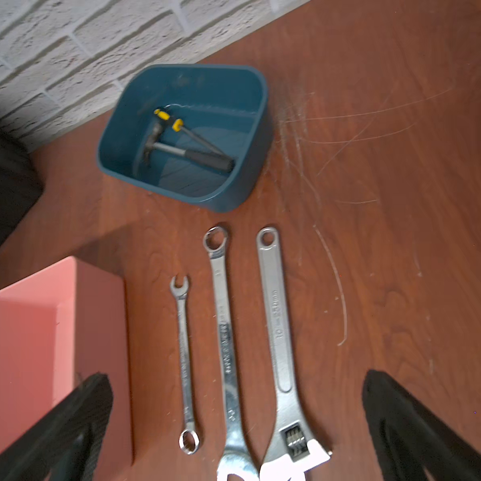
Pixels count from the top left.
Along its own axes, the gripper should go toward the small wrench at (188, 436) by 2.3 inches left and 8.7 inches down.
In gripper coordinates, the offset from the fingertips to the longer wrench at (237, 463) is 0.2 inches left, 8.2 inches down and 3.1 inches forward.
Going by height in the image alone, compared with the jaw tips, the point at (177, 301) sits higher.
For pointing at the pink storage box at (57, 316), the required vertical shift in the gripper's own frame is down.
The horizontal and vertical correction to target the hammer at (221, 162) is 1.2 inches left and 0.4 inches up.
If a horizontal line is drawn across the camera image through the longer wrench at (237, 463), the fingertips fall above it.
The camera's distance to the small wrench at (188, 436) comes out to 11.4 inches.
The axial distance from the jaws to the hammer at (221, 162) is 11.7 inches.
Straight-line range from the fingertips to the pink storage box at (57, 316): 16.3 inches.
